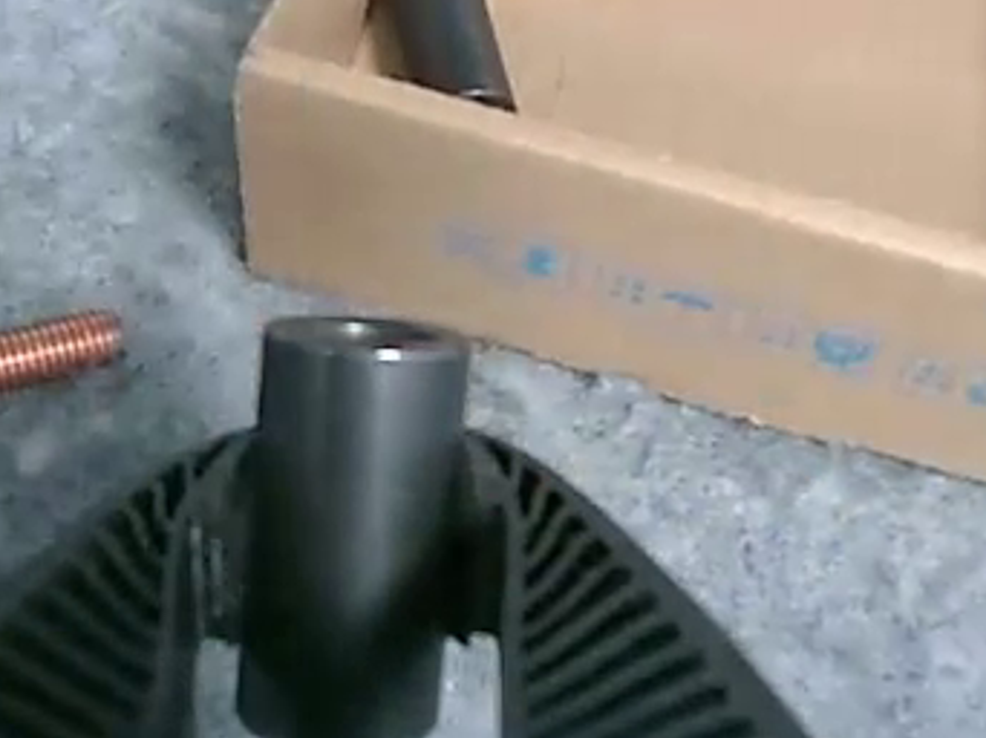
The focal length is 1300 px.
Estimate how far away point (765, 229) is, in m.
0.164
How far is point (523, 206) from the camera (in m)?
0.174
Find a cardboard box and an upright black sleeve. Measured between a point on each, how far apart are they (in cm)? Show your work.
Cardboard box: pixel (678, 286), depth ≈ 17.8 cm
Upright black sleeve: pixel (347, 520), depth ≈ 11.3 cm
Difference across the image ≈ 4.5 cm
Depth difference = 17.8 − 11.3 = 6.5 cm
Distance = √(difference across the image² + depth difference²) = √(4.5² + 6.5²) = 7.9 cm
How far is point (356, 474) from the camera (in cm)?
11.3
